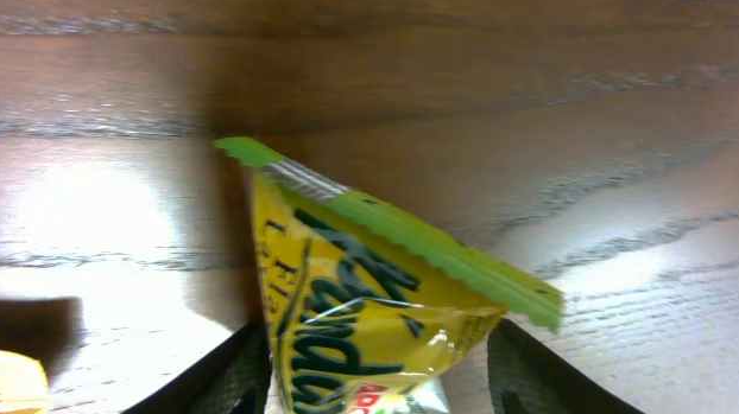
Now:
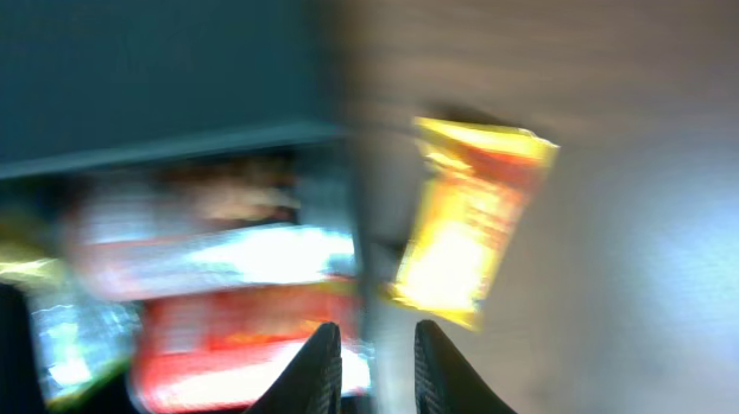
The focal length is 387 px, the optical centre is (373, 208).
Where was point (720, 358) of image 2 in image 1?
out of view
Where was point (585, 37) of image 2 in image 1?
[167, 105]
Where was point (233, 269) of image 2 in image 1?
out of view
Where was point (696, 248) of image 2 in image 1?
out of view
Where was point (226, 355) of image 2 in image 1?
out of view
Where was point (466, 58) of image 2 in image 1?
out of view
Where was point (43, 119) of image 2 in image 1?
out of view
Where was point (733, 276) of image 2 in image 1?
out of view
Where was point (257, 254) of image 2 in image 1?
out of view
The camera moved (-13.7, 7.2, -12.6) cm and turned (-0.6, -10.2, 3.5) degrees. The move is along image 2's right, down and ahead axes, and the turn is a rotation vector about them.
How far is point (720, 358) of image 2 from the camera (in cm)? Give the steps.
Same point in image 1: out of view, so can't triangulate
Depth by eye ≈ 31.8 cm
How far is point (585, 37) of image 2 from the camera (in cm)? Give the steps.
Same point in image 1: (167, 105)
Lens distortion: small
Without the rotation = (167, 105) rotated by (0.6, 10.2, -3.5) degrees = (243, 118)
Shift in x = 243 - 585 = -342 px
Pixels from centre = 243 - 373 = -130 px
Depth = (focal length · move right - pixels from centre · move ahead) / shift = (387 · (-13.7) - (-130) · (-12.6)) / (-342) = (-5301.9 - 1638) / (-342) = -6939.9 / (-342) = 20.3 cm
